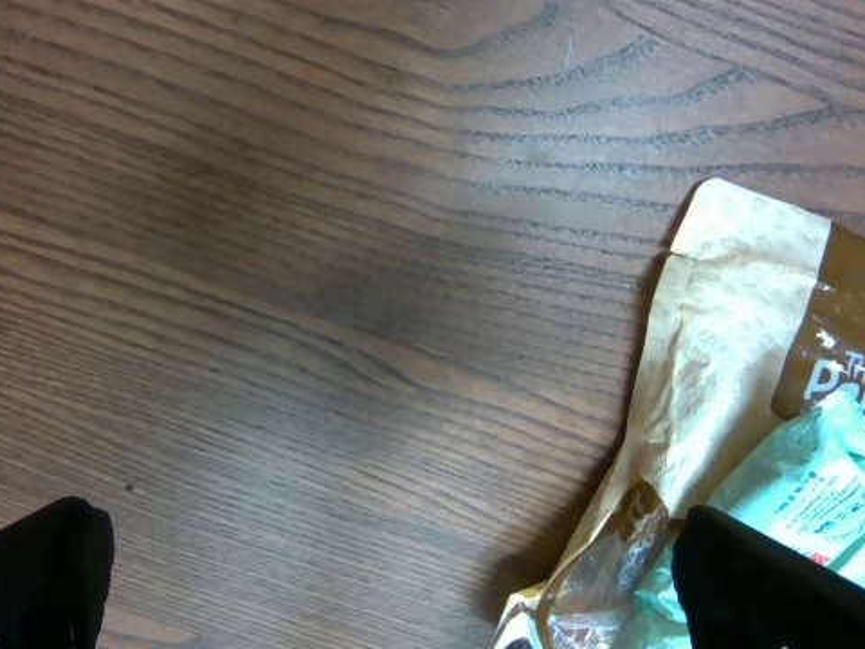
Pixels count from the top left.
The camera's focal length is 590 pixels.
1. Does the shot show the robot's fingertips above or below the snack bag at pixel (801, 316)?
below
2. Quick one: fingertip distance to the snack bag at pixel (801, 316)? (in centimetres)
16.9
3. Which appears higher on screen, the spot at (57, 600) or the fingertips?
the fingertips
